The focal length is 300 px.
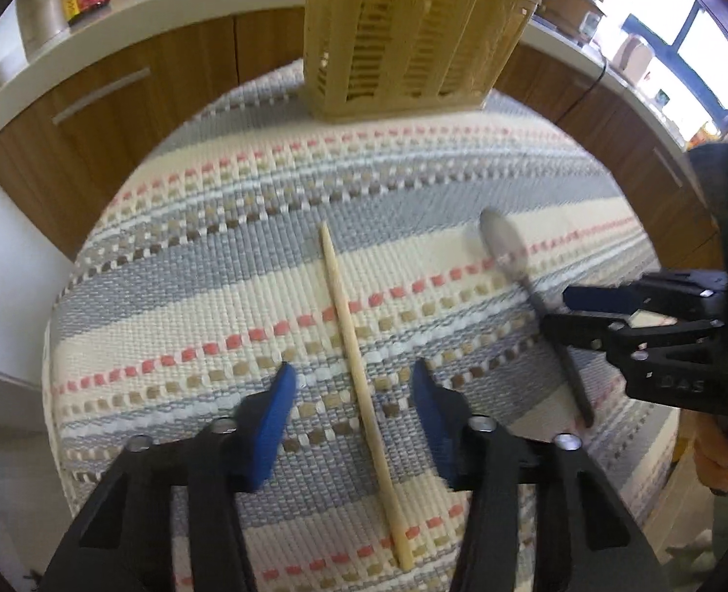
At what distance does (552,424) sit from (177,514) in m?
0.22

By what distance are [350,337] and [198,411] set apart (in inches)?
3.37

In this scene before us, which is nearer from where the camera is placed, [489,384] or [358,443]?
[358,443]

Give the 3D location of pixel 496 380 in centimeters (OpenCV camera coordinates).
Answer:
(7.5, 4.7, 15.3)

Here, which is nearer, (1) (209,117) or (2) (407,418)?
(2) (407,418)

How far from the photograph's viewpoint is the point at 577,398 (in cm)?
15.6

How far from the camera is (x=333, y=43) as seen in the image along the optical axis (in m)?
0.14

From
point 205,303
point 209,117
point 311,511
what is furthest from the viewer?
point 209,117

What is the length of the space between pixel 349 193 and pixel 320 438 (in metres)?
0.14

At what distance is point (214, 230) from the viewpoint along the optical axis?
157mm

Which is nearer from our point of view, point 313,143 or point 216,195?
point 216,195

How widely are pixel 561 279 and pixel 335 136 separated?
0.653ft

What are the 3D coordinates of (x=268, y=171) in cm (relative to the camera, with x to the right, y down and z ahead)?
(-6.3, -8.2, 17.8)

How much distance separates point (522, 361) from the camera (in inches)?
6.27

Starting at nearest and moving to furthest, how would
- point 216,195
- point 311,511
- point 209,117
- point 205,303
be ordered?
1. point 311,511
2. point 205,303
3. point 216,195
4. point 209,117

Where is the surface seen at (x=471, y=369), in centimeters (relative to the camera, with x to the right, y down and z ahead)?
(5.9, 4.0, 15.3)

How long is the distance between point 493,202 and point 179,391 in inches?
9.27

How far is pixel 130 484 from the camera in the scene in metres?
0.05

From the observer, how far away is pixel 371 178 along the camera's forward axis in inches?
7.41

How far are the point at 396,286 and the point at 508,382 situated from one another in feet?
0.28

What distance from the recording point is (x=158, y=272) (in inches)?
5.61

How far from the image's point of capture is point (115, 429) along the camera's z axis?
107mm

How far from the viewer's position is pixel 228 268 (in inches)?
5.95
